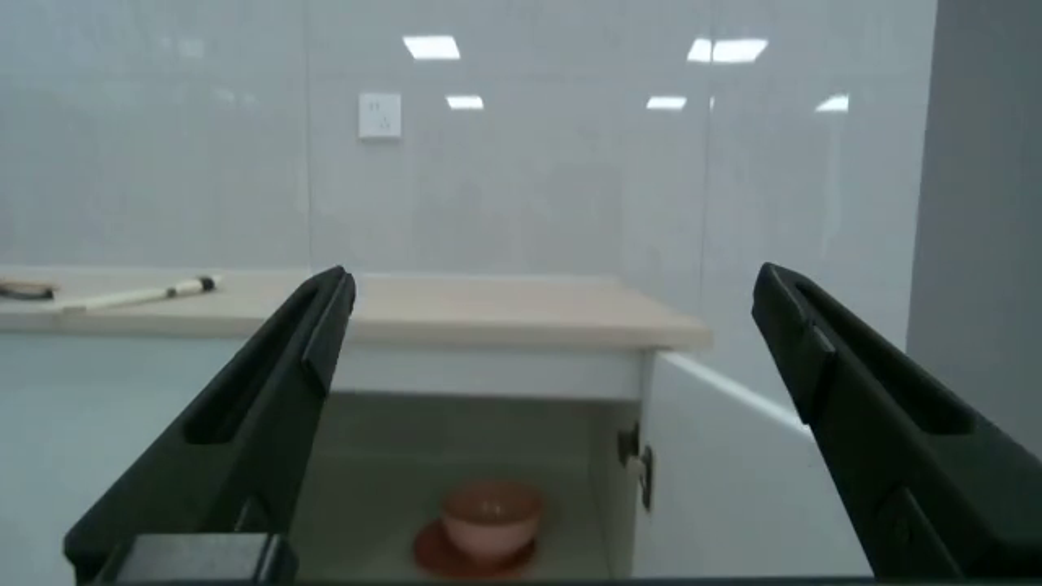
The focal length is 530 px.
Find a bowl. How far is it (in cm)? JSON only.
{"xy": [494, 507], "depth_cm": 76.3}
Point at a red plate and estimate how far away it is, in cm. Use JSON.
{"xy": [443, 560], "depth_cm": 69.1}
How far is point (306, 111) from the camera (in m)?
1.05
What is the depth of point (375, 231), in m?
1.10
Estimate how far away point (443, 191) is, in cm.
107.8
